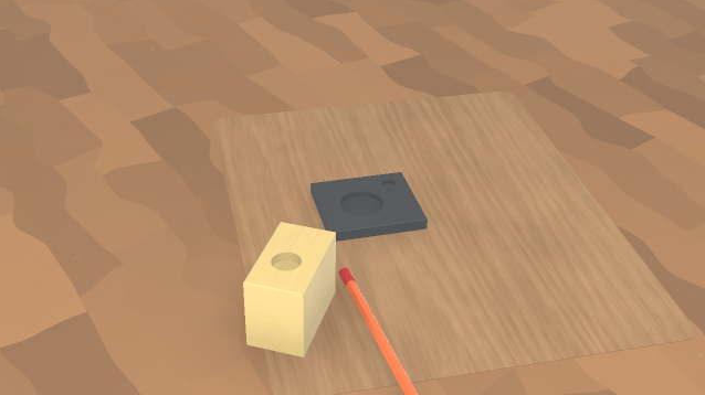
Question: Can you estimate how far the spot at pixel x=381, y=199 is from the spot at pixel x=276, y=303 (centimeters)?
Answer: 16.7 cm.

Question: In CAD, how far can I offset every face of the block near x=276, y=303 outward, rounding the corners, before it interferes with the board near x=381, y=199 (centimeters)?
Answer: 5.0 cm.

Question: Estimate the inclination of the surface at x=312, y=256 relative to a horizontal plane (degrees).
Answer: 0 degrees.

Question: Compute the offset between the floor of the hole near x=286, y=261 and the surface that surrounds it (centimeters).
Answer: 0.6 cm.

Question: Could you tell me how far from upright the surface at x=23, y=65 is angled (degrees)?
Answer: 90 degrees.

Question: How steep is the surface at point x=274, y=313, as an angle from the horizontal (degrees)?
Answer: 90 degrees.

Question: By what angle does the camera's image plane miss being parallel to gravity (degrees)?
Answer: 34 degrees.

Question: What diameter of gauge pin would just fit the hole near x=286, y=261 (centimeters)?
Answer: 1.8 cm.

